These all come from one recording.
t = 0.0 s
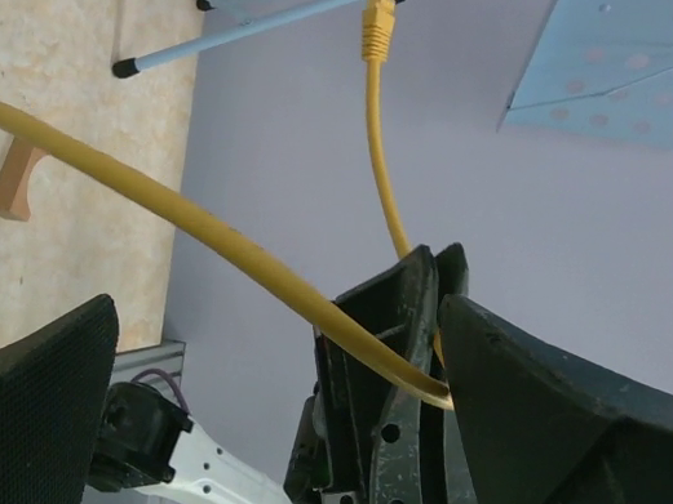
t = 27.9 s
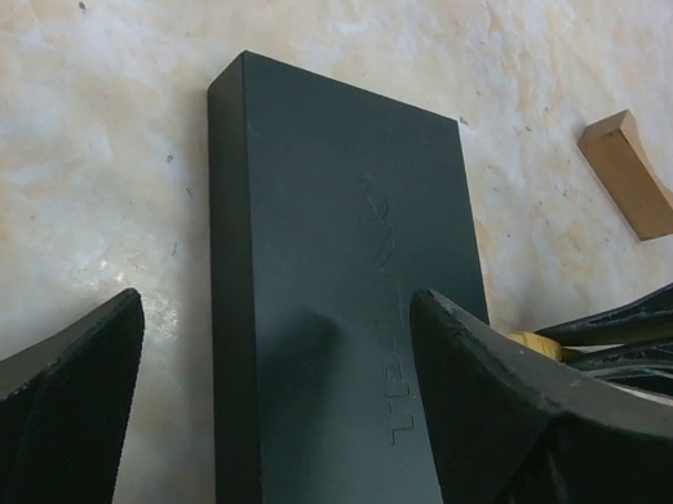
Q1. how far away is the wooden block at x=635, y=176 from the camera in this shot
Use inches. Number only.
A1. 13.3

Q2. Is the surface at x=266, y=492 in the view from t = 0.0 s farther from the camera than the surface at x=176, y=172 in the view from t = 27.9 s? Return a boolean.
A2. True

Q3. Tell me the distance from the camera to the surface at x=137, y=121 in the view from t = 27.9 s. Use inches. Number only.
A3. 6.6

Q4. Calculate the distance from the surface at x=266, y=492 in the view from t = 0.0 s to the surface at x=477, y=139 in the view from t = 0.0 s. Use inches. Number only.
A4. 19.9

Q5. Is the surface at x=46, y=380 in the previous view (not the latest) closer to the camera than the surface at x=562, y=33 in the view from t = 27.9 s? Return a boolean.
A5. True

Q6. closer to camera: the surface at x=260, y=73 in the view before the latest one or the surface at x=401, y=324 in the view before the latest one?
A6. surface at x=401, y=324 in the view before the latest one

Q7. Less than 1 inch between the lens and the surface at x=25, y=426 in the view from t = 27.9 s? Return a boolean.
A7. False

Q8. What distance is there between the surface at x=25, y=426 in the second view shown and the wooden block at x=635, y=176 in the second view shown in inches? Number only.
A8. 13.7

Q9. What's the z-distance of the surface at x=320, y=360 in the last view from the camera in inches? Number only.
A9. 6.2

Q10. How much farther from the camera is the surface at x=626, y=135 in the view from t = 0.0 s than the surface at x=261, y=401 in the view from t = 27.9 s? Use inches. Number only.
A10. 20.3

